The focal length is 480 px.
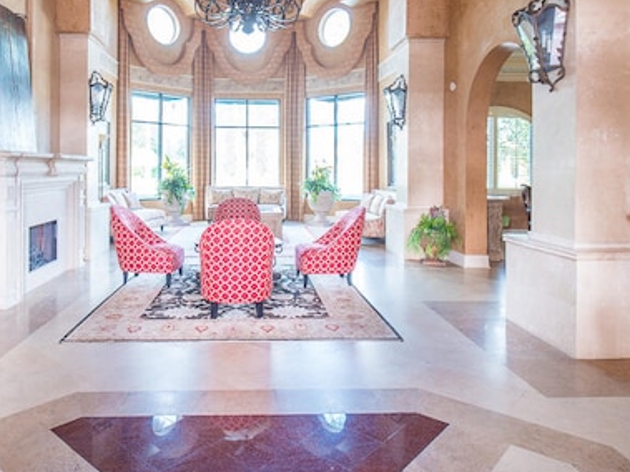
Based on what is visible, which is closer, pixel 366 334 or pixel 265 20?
pixel 366 334

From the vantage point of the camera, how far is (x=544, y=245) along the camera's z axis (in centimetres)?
411

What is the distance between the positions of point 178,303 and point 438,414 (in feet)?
9.57

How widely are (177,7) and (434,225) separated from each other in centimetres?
855

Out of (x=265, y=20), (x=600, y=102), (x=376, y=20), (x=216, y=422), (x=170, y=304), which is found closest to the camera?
(x=216, y=422)

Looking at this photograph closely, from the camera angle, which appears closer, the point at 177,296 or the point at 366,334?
the point at 366,334

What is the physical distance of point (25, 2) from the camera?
17.8 ft

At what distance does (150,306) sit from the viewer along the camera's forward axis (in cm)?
479

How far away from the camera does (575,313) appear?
3.82 m

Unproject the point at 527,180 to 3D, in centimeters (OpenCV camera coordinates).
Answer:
(569, -160, 1371)

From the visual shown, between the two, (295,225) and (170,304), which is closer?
(170,304)

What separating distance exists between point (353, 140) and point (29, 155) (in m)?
9.04

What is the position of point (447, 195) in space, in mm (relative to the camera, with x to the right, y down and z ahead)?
(2009, -672, 7684)

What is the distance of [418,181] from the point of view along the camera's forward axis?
761 cm

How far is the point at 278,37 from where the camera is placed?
12090 millimetres

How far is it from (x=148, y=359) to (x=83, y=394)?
2.01 feet

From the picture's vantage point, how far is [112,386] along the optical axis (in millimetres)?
3073

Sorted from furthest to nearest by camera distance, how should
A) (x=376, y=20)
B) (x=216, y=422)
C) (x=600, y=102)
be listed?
(x=376, y=20) → (x=600, y=102) → (x=216, y=422)

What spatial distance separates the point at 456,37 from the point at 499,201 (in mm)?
2630

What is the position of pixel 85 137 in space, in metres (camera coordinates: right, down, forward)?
(-3.44, -1.48, 6.71)

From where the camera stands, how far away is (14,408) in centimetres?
272

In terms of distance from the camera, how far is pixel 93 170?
715cm

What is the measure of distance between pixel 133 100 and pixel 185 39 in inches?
81.0
